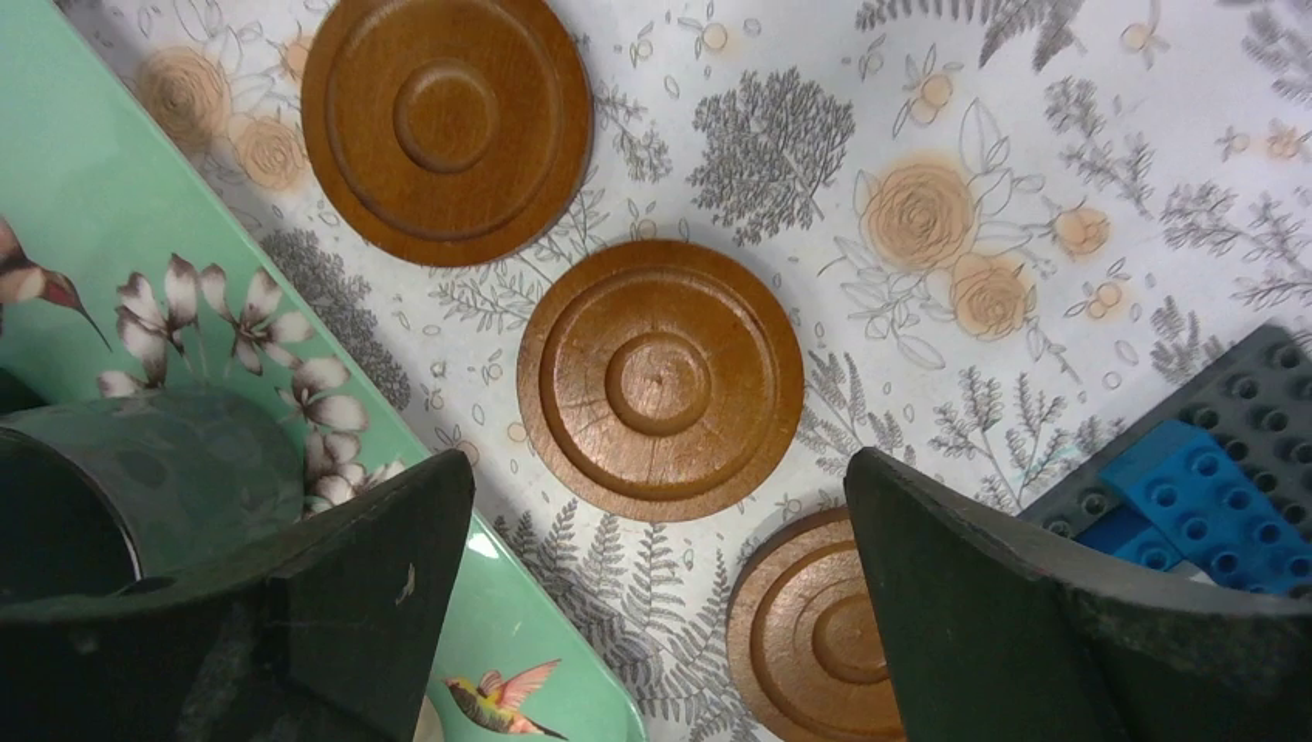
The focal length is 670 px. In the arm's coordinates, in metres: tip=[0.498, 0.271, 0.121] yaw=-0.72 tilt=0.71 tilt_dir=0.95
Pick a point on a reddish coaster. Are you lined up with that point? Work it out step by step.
Reddish coaster: pixel (658, 351)
Going straight down, the gripper lands at: (688, 378)
Error right in the picture ~ -0.011 m
Error up in the picture ~ 0.010 m
Picture right, in the arm's axes = (cos(yaw), sin(yaw)) = (cos(-0.72), sin(-0.72)) = (0.752, -0.659)
Picture up, in the arm's axes = (-sin(yaw), cos(yaw)) = (0.659, 0.752)
Move = error right * picture right + error up * picture up = -0.011 * (0.752, -0.659) + 0.010 * (0.659, 0.752) = (-0.002, 0.015) m
Target = tip + move = (0.498, 0.271) + (-0.002, 0.015) = (0.496, 0.286) m
Length of the move = sqrt((-0.002)**2 + 0.015**2) = 0.015 m
Lined up (within 0.02 m)? 0.015 < 0.02, so yes
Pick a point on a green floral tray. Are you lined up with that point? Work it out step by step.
Green floral tray: pixel (124, 246)
Going straight down, the gripper lands at: (688, 378)
Error right in the picture ~ -0.231 m
Error up in the picture ~ 0.053 m
Picture right, in the arm's axes = (cos(yaw), sin(yaw)) = (cos(-0.72), sin(-0.72)) = (0.752, -0.659)
Picture up, in the arm's axes = (-sin(yaw), cos(yaw)) = (0.659, 0.752)
Move = error right * picture right + error up * picture up = -0.231 * (0.752, -0.659) + 0.053 * (0.659, 0.752) = (-0.139, 0.192) m
Target = tip + move = (0.498, 0.271) + (-0.139, 0.192) = (0.359, 0.463) m
Length of the move = sqrt((-0.139)**2 + 0.192**2) = 0.237 m
Lined up (within 0.02 m)? 0.237 >= 0.02, so no
